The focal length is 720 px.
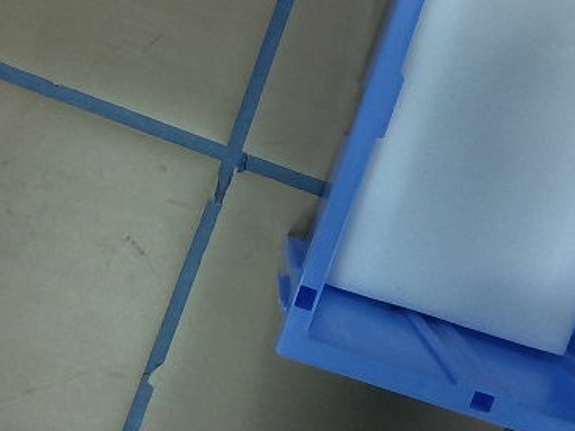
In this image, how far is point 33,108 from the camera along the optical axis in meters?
0.449

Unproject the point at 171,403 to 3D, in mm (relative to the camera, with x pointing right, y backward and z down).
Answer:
(-75, -473, 122)

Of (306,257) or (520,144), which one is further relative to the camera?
(520,144)

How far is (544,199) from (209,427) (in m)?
0.255

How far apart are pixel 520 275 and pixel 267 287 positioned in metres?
0.156

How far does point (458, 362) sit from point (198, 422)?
7.43 inches

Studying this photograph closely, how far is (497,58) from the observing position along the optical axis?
0.421m

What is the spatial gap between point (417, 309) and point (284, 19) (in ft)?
0.642

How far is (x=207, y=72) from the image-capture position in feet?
1.478

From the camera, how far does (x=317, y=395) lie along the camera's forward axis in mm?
476

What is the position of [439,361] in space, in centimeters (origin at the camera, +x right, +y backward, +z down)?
(7.6, -36.7, 7.3)

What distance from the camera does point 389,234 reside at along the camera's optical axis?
42.8 centimetres

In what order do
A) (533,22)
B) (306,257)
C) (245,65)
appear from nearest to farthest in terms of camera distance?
(306,257) < (533,22) < (245,65)

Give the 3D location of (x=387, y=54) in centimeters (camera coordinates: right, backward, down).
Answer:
(4.4, -31.8, -7.1)

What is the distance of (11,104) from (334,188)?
0.236 m

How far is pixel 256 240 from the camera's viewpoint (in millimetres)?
463

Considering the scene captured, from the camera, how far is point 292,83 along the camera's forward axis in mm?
453

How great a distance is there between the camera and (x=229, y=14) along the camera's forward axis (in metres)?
0.447

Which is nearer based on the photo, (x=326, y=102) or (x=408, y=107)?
(x=408, y=107)

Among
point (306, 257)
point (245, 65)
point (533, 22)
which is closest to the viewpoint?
point (306, 257)

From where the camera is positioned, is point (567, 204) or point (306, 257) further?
point (567, 204)

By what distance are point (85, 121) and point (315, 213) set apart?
0.511 ft

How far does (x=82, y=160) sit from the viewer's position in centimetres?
45.3
